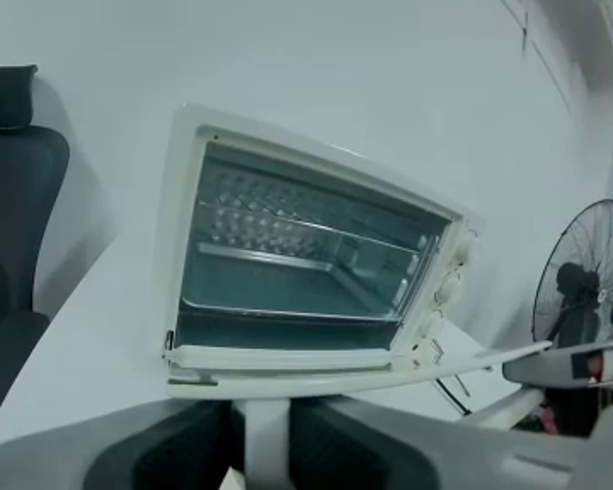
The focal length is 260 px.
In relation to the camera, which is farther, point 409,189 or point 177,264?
point 409,189

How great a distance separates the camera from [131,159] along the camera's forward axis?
20.26 inches

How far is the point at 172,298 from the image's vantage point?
21.4cm

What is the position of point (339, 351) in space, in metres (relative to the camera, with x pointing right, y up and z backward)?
(0.049, -0.146, -0.341)

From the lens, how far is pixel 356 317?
1.148 ft

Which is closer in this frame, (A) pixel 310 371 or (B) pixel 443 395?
(A) pixel 310 371

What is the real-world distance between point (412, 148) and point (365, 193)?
0.684 m

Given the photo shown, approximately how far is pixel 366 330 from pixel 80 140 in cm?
72.4

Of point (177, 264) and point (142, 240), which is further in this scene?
point (142, 240)

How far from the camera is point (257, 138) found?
0.195 meters

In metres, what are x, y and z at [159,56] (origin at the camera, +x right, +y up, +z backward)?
(-0.320, 0.453, -0.469)

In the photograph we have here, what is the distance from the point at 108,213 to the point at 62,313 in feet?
1.232

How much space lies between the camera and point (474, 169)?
39.94 inches

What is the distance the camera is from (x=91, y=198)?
0.494m

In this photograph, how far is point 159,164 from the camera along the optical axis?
0.547m

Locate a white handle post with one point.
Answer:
[266,458]

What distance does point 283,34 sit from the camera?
0.570 meters

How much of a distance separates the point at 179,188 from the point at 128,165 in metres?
0.487
